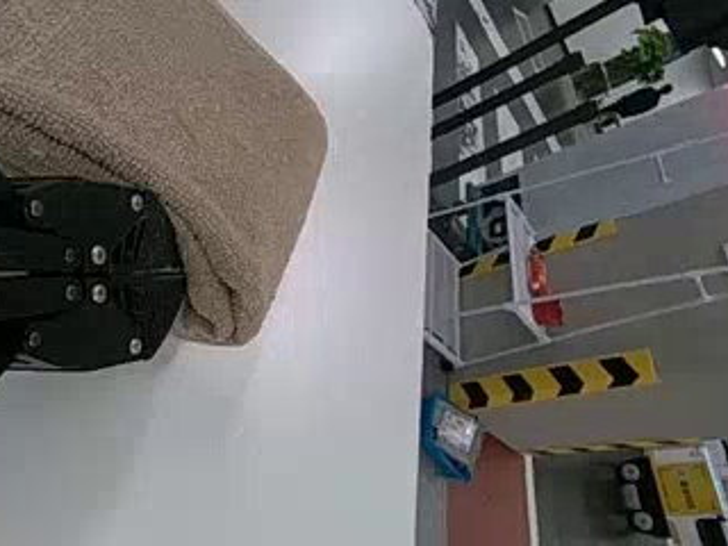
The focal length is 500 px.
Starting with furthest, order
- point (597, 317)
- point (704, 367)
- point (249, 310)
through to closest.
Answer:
point (597, 317) > point (704, 367) > point (249, 310)

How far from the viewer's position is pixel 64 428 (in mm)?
176

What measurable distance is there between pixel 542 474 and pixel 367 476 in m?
3.123

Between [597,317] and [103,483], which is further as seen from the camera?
[597,317]

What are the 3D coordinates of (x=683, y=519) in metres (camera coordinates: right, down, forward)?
(2.506, 1.941, 3.924)

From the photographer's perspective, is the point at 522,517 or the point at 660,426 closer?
the point at 660,426

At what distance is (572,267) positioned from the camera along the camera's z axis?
6.932ft

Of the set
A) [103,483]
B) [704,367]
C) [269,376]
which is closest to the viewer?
[103,483]

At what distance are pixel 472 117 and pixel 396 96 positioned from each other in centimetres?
191.3

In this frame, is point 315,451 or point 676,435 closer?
point 315,451

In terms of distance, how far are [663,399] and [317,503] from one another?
1995mm

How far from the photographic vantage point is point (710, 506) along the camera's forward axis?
372.4 cm

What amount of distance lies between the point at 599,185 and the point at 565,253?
33.7 cm

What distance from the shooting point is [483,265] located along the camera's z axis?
7.854 feet

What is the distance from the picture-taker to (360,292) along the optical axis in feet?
1.162

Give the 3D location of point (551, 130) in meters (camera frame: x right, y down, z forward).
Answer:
(0.731, -0.556, 1.942)

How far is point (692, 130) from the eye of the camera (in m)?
2.106

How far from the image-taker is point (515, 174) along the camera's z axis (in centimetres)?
253.7

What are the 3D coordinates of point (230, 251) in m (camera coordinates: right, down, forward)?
(-0.057, -0.009, 0.209)

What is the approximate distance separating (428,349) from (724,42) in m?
1.481

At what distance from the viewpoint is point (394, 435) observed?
0.338 meters

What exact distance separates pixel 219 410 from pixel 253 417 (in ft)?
0.069

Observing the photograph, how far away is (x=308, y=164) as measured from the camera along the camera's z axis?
29.8cm
